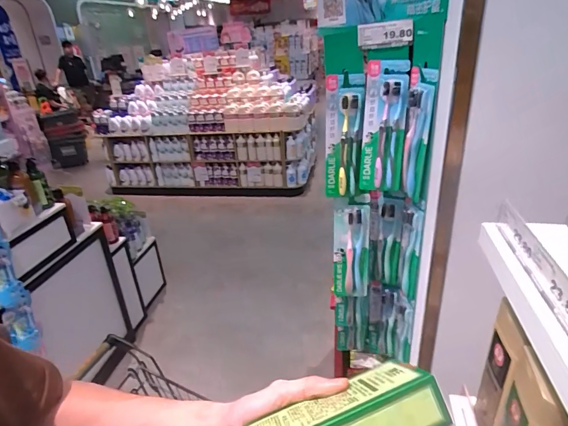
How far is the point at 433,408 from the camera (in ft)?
0.956

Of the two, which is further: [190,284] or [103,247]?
[190,284]

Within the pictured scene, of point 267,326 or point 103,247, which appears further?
point 267,326

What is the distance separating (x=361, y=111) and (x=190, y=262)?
1971 mm

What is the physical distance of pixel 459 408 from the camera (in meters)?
0.572

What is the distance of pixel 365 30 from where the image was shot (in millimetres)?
650

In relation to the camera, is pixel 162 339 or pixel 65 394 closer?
pixel 65 394

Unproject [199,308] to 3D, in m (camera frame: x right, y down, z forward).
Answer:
(-0.521, 0.589, 2.273)

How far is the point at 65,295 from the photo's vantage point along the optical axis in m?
1.877

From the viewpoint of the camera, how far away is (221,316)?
2267mm

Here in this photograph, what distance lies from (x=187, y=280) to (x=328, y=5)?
79.63 inches

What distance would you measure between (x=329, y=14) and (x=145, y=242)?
1.809m

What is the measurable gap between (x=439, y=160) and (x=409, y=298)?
0.302m

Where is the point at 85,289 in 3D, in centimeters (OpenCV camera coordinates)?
(-103.7, 40.1, 189.6)

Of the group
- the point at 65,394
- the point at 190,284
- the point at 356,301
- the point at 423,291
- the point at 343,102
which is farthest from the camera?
the point at 190,284

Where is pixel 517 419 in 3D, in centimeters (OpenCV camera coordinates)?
(24.2, 21.5, 40.6)

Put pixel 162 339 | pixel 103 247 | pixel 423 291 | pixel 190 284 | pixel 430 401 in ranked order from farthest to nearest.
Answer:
pixel 190 284 → pixel 162 339 → pixel 103 247 → pixel 423 291 → pixel 430 401

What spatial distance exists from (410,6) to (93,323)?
2.037 m

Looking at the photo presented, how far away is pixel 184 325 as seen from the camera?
85.60 inches

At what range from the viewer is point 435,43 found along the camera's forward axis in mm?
592

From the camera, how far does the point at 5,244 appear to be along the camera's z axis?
1201 millimetres

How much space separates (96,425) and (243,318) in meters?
1.938

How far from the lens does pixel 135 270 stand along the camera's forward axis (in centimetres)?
209.8
